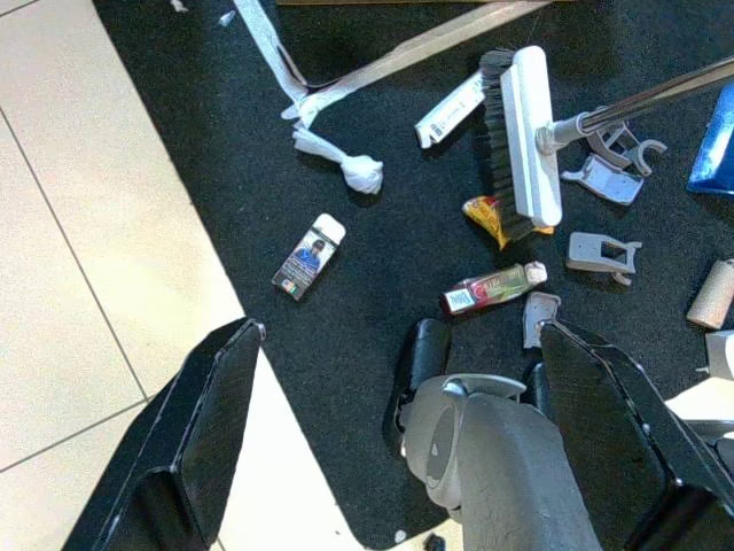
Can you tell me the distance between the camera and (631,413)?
75mm

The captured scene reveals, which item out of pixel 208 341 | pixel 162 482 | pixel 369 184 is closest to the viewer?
pixel 162 482

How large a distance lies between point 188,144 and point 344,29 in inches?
11.05

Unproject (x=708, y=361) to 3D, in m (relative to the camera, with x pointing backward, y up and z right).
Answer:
(-0.720, -0.144, 0.529)

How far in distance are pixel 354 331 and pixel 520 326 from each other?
24.7 centimetres

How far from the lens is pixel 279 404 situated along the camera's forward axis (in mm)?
669

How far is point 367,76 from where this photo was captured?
0.674m

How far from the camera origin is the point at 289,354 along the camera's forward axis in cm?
67.0

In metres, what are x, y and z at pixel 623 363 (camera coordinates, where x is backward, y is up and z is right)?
(-0.085, -0.017, 0.047)

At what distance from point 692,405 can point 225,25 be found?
2.994ft

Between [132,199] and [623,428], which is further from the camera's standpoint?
[132,199]

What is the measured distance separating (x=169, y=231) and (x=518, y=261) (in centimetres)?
51.5

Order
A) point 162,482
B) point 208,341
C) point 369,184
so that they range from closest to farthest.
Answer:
point 162,482, point 208,341, point 369,184

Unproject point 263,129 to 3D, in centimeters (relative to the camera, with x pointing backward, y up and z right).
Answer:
(-66.8, 20.3, -15.7)

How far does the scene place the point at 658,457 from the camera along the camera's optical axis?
0.068m

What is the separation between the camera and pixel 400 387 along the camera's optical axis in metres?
0.666

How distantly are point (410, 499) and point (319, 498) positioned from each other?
0.133 metres

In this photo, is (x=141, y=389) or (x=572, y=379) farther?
(x=141, y=389)

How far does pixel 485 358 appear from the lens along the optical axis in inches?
27.01

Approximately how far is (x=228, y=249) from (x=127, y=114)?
0.244 meters

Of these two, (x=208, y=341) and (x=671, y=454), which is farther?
(x=208, y=341)

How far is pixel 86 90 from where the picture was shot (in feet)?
2.175

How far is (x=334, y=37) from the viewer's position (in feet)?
2.200
